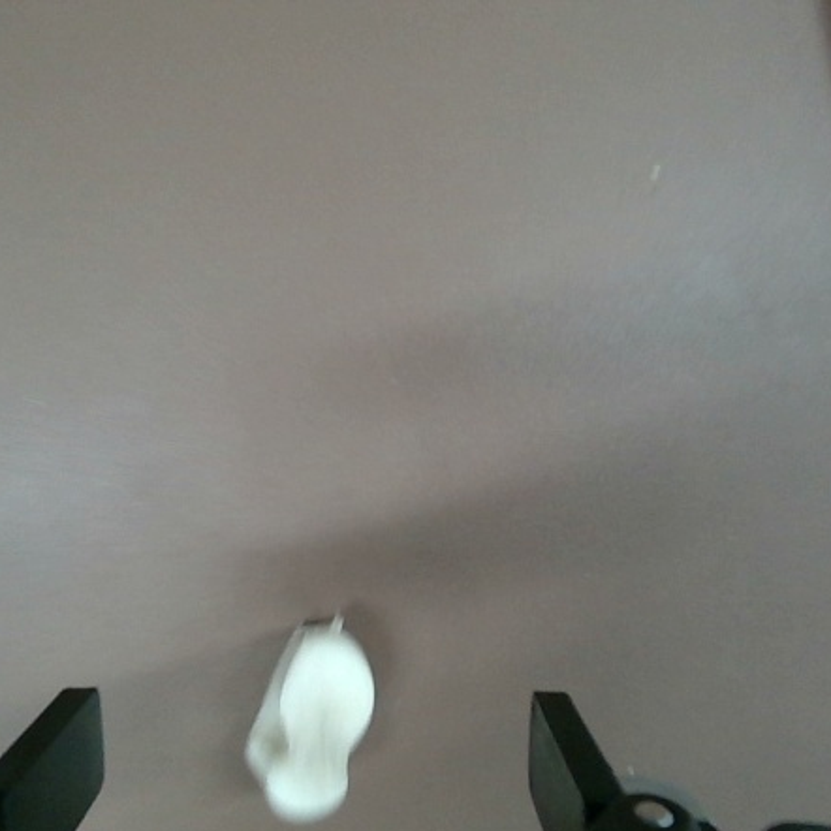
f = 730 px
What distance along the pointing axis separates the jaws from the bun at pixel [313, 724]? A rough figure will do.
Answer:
Along where the gripper points, the separation between its tips and the bun at pixel [313, 724] is 4 inches.
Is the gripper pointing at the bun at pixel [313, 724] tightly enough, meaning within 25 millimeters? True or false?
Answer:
False
